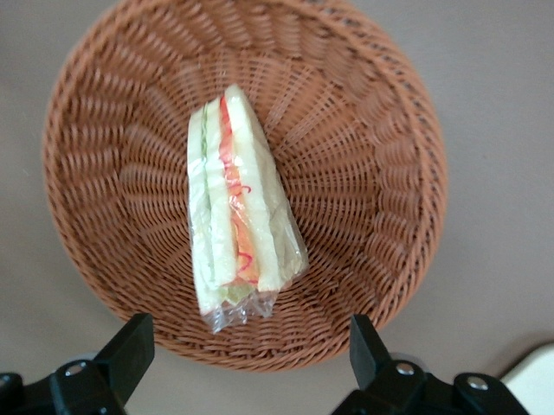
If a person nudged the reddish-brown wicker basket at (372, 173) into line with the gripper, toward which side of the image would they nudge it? Left.
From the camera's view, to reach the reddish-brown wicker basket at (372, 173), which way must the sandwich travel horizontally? Right.
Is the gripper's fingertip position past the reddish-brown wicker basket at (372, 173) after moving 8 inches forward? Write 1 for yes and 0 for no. 1
